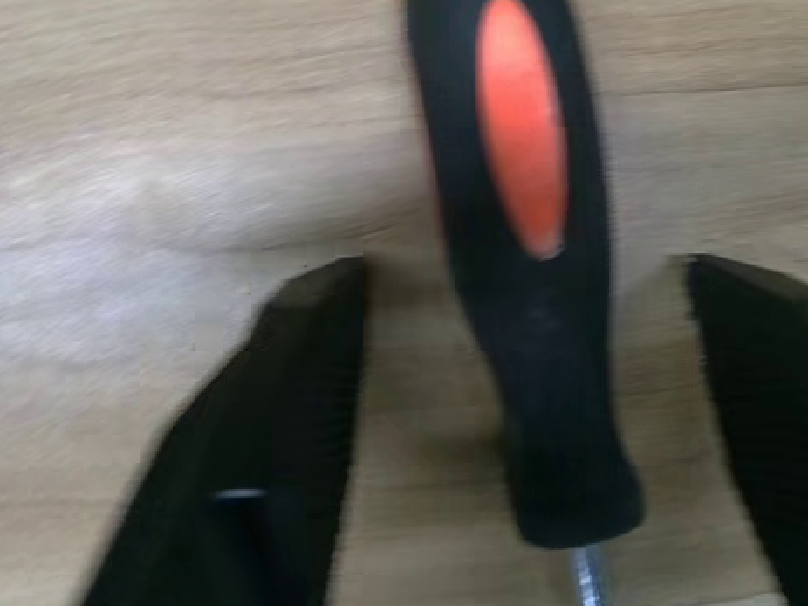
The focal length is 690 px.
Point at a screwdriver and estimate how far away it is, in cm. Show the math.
Location: (496, 53)
Edge pixels: (454, 279), (607, 252)
Span in pixels = sqrt((607 - 454)^2 + (279 - 252)^2) = 155 px
Actual span: about 2.1 cm
Distance = focal length * actual span / span in pixels = 690 * 2.1 / 155 = 9.3 cm
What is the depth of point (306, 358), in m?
0.083
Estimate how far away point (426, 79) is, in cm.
9.5
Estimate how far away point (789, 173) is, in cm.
10.7
